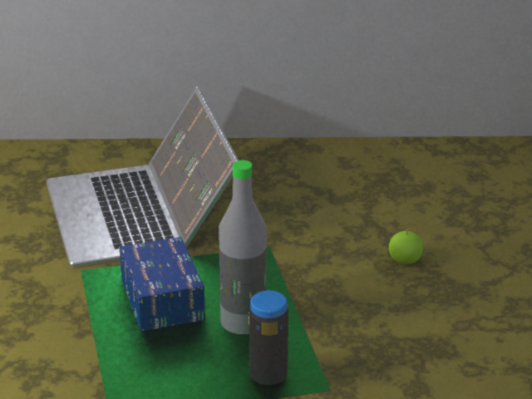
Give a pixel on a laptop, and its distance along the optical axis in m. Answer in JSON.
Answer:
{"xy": [146, 192], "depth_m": 2.518}

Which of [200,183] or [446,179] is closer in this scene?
[200,183]

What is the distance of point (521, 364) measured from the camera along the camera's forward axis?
2092 millimetres

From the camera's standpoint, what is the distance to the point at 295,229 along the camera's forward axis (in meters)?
2.433

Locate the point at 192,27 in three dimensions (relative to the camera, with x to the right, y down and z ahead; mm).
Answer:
(-147, -342, 2601)

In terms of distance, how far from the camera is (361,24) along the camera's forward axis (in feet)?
8.543

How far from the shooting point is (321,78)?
8.743 feet

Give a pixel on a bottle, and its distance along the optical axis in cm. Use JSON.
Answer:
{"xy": [241, 253], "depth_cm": 207.2}

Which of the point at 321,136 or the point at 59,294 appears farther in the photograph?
the point at 321,136

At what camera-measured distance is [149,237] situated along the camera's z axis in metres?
2.383

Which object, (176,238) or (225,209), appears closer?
(176,238)

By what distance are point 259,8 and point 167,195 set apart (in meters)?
0.421

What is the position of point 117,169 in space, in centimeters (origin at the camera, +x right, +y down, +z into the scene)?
(-29.5, -5.9, 259.4)

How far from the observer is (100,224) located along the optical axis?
2423 mm

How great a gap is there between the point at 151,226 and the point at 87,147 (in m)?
0.357

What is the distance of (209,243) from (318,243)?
201 mm

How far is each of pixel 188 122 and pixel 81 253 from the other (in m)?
0.359

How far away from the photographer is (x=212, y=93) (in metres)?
2.678

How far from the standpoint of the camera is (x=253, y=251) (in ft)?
6.812
